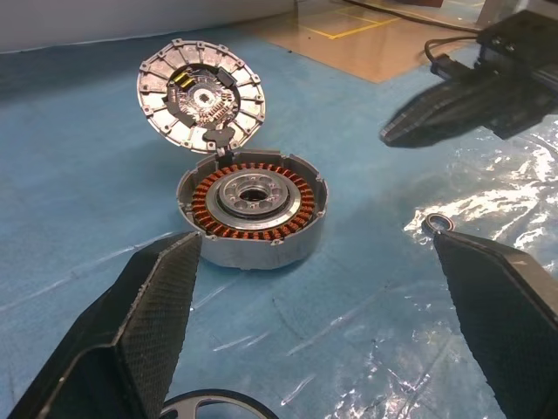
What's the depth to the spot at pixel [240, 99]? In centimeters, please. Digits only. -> 26.5
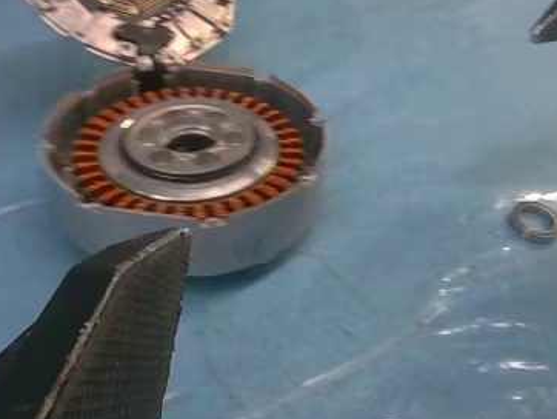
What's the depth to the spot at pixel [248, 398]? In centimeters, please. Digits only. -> 17.0
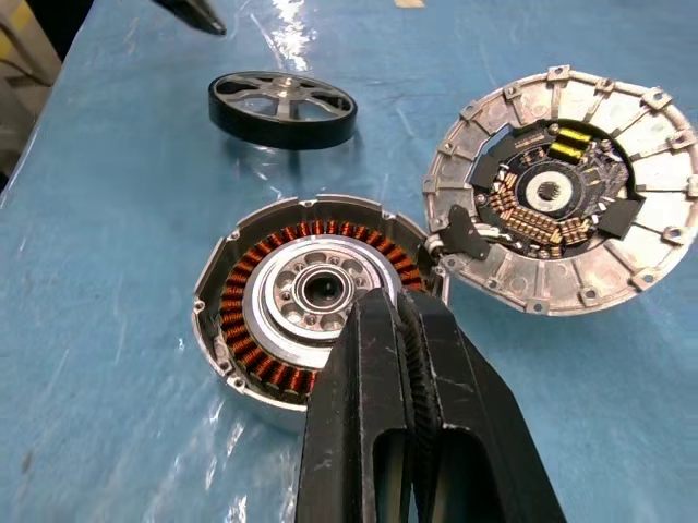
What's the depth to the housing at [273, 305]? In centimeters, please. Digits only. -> 15.5
